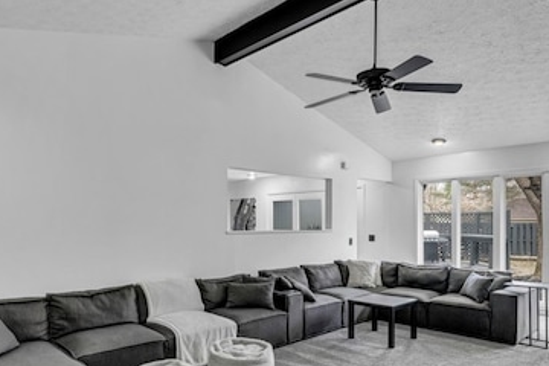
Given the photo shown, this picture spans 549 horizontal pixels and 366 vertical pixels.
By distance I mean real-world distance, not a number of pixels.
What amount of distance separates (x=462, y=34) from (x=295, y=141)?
266 centimetres

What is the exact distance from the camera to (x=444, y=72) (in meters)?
4.99

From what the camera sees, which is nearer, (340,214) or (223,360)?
(223,360)

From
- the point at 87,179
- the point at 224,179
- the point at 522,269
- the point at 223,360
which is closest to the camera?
the point at 223,360

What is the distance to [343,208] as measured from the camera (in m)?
7.12

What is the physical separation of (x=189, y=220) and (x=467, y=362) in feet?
10.8

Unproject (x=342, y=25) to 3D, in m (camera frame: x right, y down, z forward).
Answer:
(0.68, -1.56, 4.57)

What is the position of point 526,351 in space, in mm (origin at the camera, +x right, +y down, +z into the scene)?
(2696, 1807, 4678)

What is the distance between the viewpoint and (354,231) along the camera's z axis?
7.37m

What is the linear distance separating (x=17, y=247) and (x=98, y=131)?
1.32m

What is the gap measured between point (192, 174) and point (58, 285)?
6.08ft

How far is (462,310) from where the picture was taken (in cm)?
534

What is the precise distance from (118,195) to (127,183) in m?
0.16

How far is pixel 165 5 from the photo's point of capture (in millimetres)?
3938

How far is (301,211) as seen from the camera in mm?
7043

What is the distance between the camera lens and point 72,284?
13.7ft

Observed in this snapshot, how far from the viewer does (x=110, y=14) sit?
3.99m

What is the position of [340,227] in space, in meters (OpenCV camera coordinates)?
(1.05, 0.73, 7.06)

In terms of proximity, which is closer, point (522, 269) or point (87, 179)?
point (87, 179)

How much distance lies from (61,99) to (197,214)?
1857 millimetres

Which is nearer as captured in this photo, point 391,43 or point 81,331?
point 81,331

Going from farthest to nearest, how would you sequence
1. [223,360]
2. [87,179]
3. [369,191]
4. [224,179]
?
1. [369,191]
2. [224,179]
3. [87,179]
4. [223,360]

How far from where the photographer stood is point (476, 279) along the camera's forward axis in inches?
222
